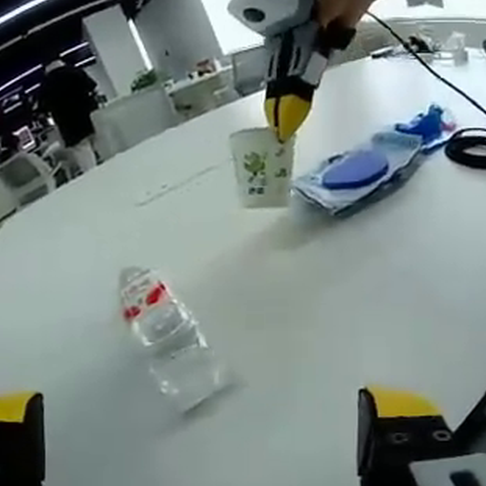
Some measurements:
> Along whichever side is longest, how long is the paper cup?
About 82 mm
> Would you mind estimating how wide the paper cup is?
About 58 mm
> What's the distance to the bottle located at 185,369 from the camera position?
About 222 mm
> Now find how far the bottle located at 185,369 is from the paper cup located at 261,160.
About 214 mm
